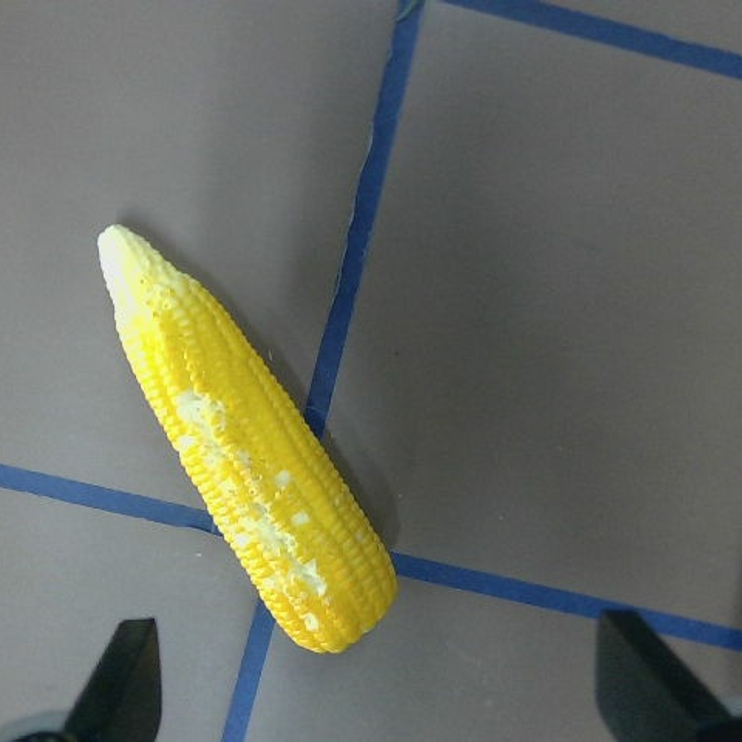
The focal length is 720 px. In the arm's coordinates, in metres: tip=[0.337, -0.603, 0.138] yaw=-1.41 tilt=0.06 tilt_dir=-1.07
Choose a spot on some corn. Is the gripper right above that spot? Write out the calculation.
Corn: pixel (289, 518)
Spot straight below the gripper: (333, 492)
Error right in the image ≈ -0.017 m
Error up in the image ≈ -0.007 m
Image right, in the arm's axes = (cos(yaw), sin(yaw)) = (cos(-1.41), sin(-1.41)) = (0.160, -0.987)
Image up, in the arm's axes = (-sin(yaw), cos(yaw)) = (0.987, 0.160)
Move = error right × image right + error up × image up = -0.017 × (0.160, -0.987) + (-0.007) × (0.987, 0.160) = (-0.010, 0.016) m
Goal = tip + move = (0.337, -0.603) + (-0.010, 0.016) = (0.327, -0.587) m
Distance to move = √((-0.010)² + 0.016²) = 0.019 m
Lined up (within 0.02 m)? 0.019 < 0.02, so yes
